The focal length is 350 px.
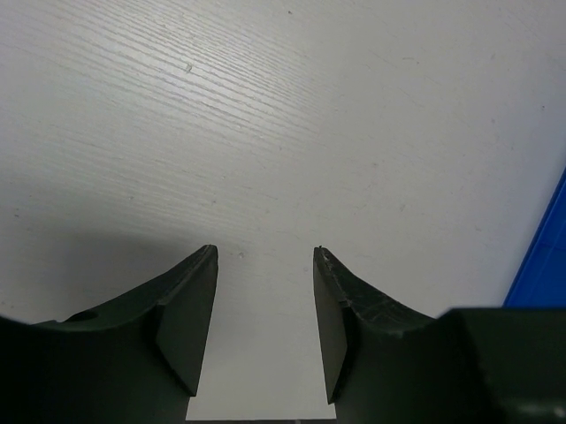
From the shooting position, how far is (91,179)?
0.647 ft

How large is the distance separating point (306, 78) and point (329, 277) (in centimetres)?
16.9

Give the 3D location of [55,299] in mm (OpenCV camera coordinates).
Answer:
(-131, 50, 204)

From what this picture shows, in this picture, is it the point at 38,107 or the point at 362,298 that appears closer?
the point at 362,298

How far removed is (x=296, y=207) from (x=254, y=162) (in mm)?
46

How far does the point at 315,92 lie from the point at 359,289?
17.7 centimetres

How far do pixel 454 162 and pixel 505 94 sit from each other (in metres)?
0.081

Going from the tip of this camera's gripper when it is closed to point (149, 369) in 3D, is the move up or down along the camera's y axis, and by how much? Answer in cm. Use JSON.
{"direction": "down", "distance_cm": 1.7}

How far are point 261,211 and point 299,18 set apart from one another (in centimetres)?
12.8

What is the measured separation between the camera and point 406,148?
28.0cm

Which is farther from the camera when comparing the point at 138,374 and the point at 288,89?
the point at 288,89

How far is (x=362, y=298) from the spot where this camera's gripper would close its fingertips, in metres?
0.066

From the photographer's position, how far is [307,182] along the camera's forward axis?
0.825 ft

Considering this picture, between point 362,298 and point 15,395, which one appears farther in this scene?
point 362,298

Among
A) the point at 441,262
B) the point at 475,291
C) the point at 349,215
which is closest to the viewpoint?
the point at 349,215

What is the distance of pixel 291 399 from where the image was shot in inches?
11.52

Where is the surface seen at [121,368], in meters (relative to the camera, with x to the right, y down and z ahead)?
(-0.028, 0.028, 0.062)

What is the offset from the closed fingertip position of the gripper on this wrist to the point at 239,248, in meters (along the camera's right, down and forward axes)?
(-0.021, 0.006, 0.093)

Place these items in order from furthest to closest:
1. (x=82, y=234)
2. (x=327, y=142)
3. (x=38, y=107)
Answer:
1. (x=327, y=142)
2. (x=82, y=234)
3. (x=38, y=107)

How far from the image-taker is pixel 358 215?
0.276 metres

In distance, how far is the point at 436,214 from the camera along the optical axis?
1.015ft

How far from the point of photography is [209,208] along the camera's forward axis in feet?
0.747

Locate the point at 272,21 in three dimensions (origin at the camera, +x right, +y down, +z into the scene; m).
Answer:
(-0.002, -0.122, 0.216)

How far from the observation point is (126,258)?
0.703 feet

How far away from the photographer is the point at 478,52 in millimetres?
287

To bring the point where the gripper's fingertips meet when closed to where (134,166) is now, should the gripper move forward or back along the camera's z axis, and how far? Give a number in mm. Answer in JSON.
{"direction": "forward", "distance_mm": 55}

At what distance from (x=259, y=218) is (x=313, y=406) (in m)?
0.183
